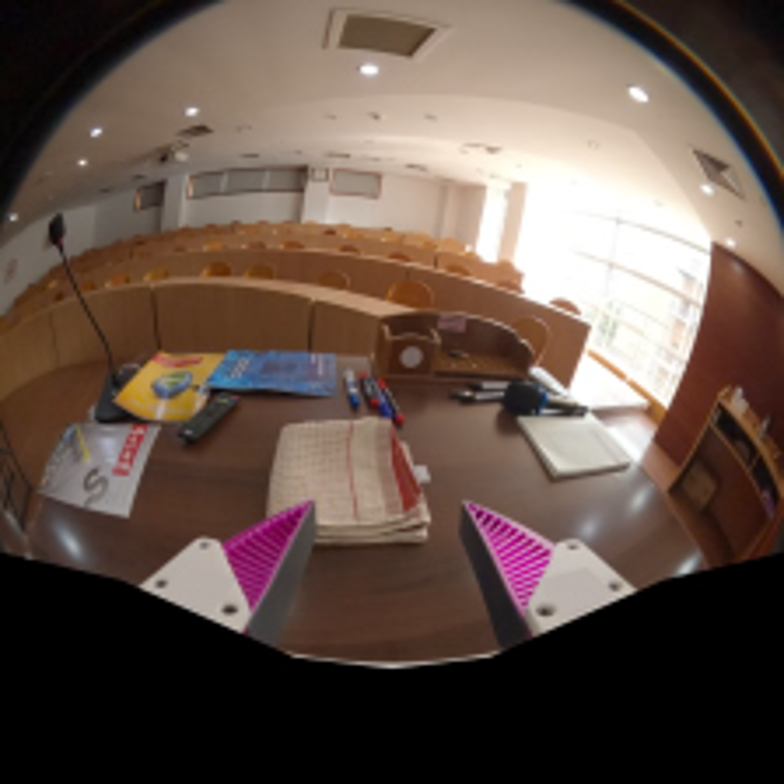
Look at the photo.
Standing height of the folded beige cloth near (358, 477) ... 5.7 cm.
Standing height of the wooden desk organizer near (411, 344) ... 12.0 cm.
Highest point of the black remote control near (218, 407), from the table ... 2.4 cm.
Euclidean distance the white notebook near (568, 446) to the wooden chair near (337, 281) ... 237.6 cm.
